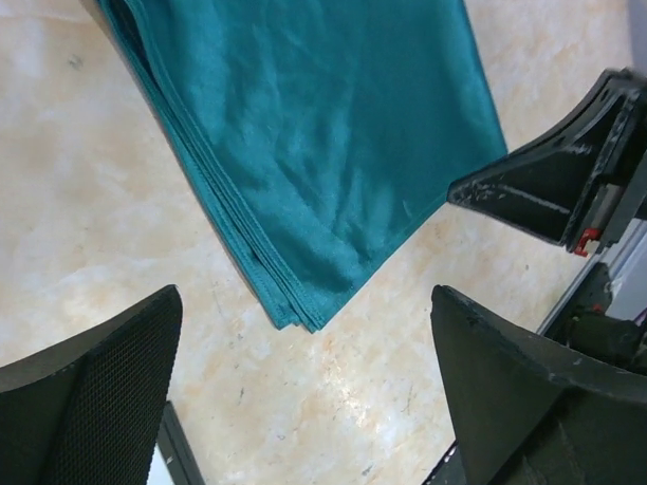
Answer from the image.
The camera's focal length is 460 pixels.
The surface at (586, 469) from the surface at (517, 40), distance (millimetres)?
They're about 422 mm apart.
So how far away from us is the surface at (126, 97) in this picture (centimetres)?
22.0 cm, roughly.
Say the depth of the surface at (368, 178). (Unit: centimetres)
Around 32.5 cm.
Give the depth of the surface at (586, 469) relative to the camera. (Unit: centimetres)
It's roughly 6.8 cm from the lens.
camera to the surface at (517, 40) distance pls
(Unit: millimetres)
407 mm from the camera.
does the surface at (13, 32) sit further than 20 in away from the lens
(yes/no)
no
